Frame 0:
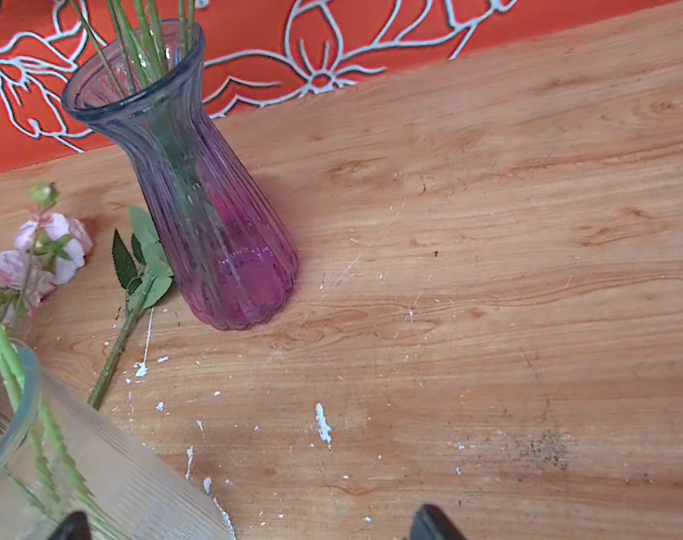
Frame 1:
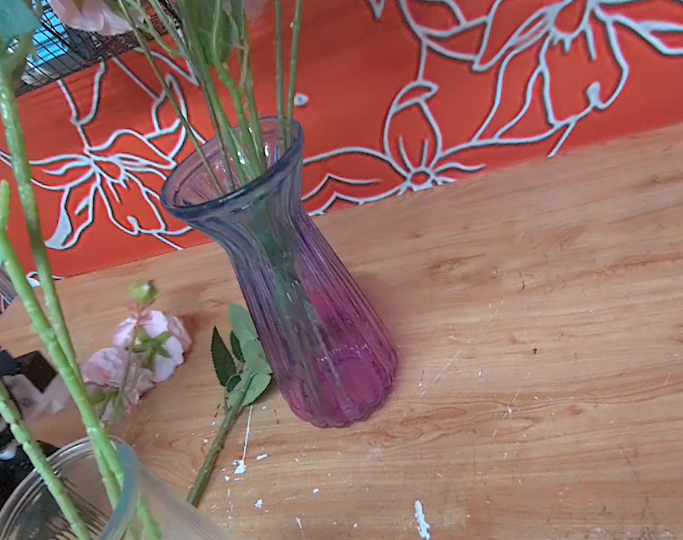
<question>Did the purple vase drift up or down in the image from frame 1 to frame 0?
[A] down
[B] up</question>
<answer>B</answer>
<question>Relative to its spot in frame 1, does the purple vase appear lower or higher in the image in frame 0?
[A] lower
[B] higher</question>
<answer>B</answer>
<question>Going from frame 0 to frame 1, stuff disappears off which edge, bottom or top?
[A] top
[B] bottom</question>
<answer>B</answer>
